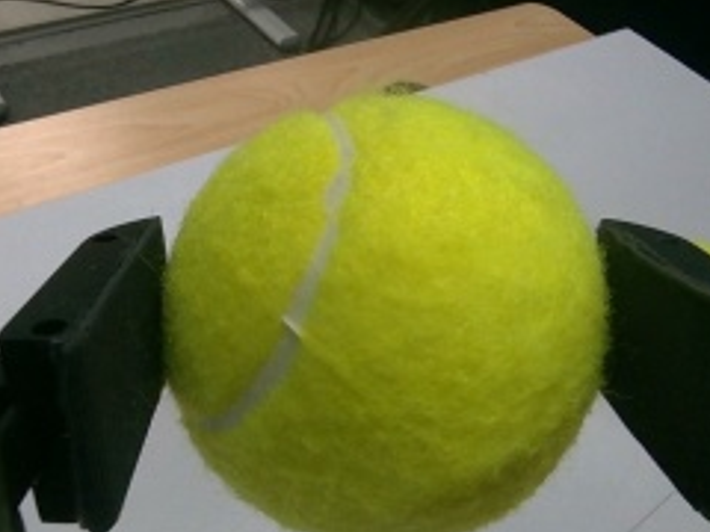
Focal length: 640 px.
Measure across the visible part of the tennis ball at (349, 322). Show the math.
Real span ~ 6.6 cm
Edge pixels: (167, 322), (604, 322)
Apparent span = 604 - 167 = 437 px
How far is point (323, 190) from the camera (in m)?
0.084
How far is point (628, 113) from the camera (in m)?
0.514
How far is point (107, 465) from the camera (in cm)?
8.2
